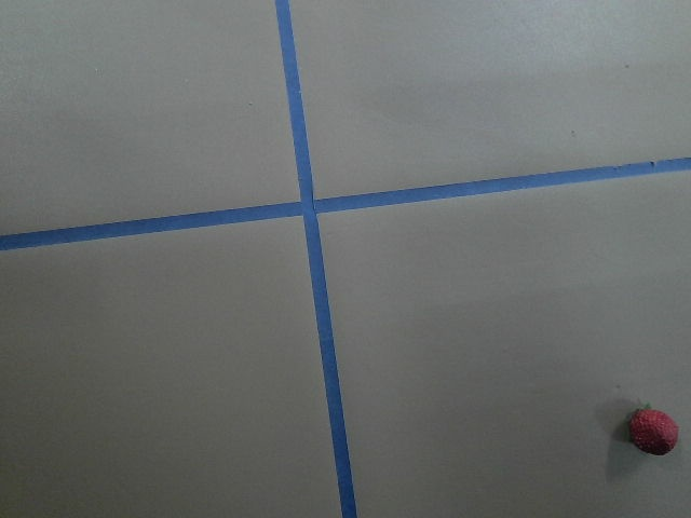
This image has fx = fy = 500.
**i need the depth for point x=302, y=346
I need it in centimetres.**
34.4 centimetres from the camera.

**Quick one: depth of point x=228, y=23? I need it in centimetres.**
Maybe 35.7 centimetres.

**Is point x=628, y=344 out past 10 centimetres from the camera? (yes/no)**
Yes

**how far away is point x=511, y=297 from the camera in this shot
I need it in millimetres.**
It's roughly 361 millimetres from the lens.

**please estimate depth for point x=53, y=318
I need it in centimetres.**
Point x=53, y=318 sits about 33.1 centimetres away.

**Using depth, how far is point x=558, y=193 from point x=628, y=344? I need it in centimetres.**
The distance is about 12.2 centimetres.

